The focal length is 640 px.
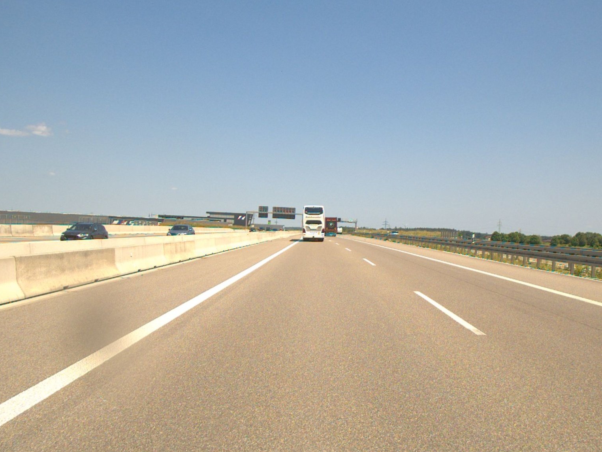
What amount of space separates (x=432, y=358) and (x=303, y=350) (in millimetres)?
1631

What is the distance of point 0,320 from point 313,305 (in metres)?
5.53

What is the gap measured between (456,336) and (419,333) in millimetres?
549

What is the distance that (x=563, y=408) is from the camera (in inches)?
213

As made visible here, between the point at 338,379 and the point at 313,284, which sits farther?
the point at 313,284

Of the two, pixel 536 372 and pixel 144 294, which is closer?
pixel 536 372

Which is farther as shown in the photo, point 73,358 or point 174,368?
point 73,358

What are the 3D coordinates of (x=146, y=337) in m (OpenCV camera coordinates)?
(-2.13, 1.46, 8.91)

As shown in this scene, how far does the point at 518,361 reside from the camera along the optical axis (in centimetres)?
736

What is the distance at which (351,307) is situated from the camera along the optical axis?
12275 millimetres

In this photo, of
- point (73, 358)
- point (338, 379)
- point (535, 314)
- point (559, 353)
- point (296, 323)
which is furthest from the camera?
point (535, 314)

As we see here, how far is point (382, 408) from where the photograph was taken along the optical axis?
5.44m

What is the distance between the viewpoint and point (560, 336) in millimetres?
9248

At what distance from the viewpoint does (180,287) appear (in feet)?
52.6

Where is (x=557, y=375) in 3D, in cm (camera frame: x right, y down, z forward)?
(271, 151, 663)

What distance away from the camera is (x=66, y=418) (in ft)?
17.0

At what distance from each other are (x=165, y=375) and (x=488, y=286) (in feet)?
42.3

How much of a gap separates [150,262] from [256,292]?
334 inches

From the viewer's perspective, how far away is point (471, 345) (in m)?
8.31

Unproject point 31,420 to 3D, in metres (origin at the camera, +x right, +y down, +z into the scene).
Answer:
(-2.10, 1.45, 5.08)

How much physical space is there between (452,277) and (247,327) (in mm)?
11893

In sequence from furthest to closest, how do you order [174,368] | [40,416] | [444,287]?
[444,287], [174,368], [40,416]

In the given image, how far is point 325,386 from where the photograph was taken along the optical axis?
614cm
